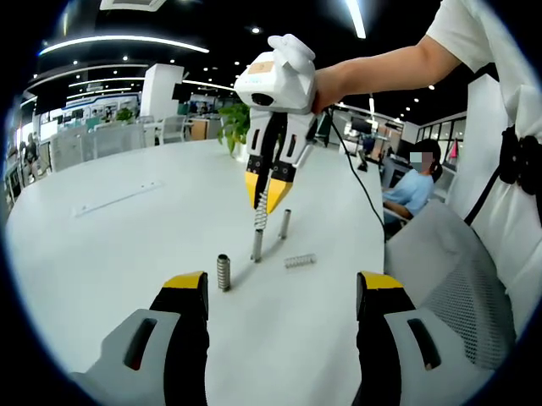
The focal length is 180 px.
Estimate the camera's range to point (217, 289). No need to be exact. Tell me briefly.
Close to 20 cm.
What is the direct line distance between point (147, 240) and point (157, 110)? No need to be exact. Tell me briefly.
Roughly 602 cm.
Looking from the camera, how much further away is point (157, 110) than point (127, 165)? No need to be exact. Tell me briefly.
Close to 365 cm.
